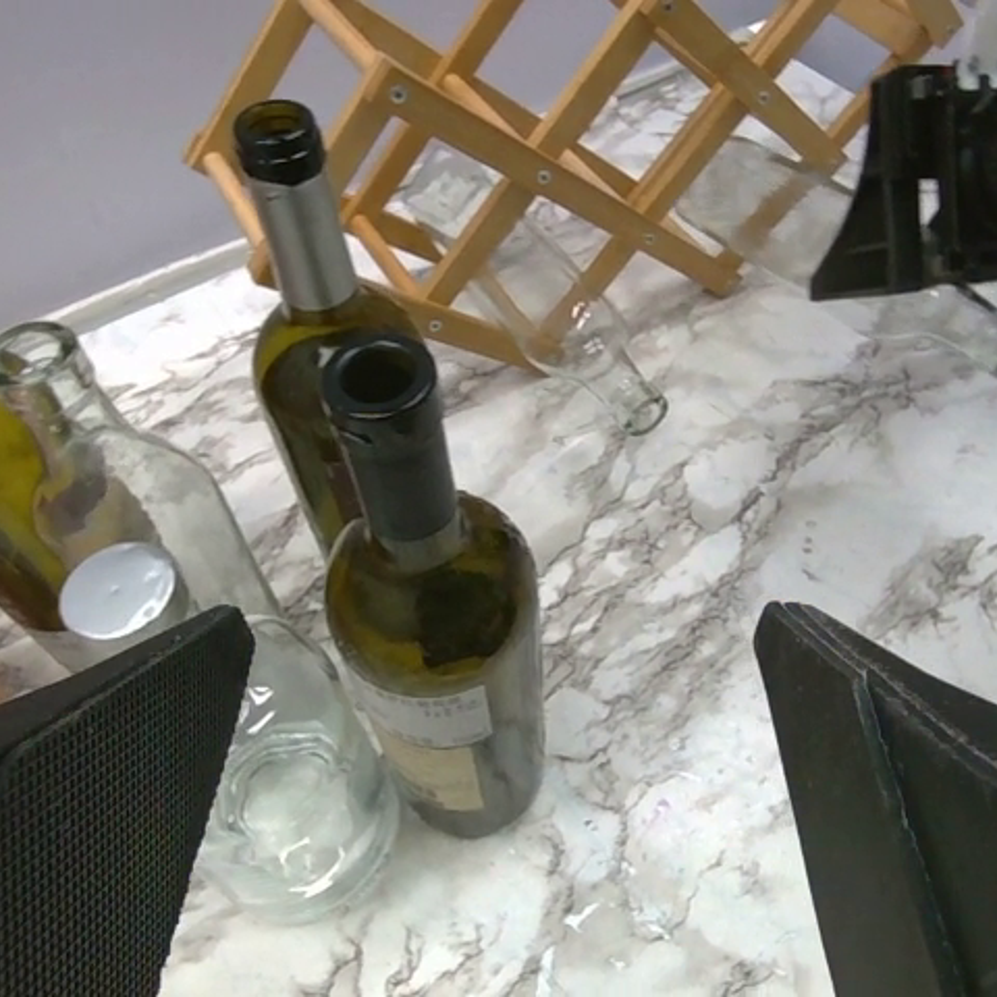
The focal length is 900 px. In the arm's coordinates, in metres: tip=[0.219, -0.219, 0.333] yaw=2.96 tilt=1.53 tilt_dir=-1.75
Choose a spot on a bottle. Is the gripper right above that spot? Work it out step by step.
Bottle: at (433, 586)
Where the gripper would land: (535, 983)
Error right in the picture ≈ -0.028 m
Error up in the picture ≈ 0.077 m
Picture right, in the arm's axes = (cos(yaw), sin(yaw)) = (cos(2.96), sin(2.96)) = (-0.984, 0.181)
Picture up, in the arm's axes = (-sin(yaw), cos(yaw)) = (-0.181, -0.984)
Move = error right · picture right + error up · picture up = -0.028 · (-0.984, 0.181) + 0.077 · (-0.181, -0.984) = (0.014, -0.081) m
Goal = tip + move = (0.219, -0.219) + (0.014, -0.081) = (0.233, -0.300) m
Distance to move = √(0.014² + (-0.081)²) = 0.082 m
Lined up (within 0.02 m)? 0.082 ≥ 0.02, so no
